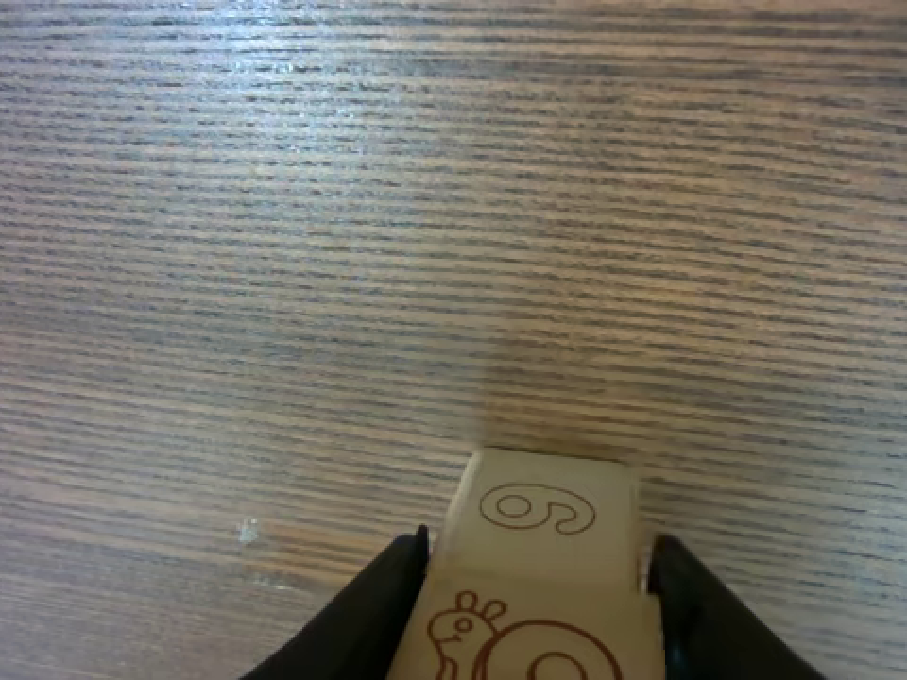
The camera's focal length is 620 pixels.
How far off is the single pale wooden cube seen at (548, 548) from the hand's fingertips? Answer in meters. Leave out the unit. 0.012
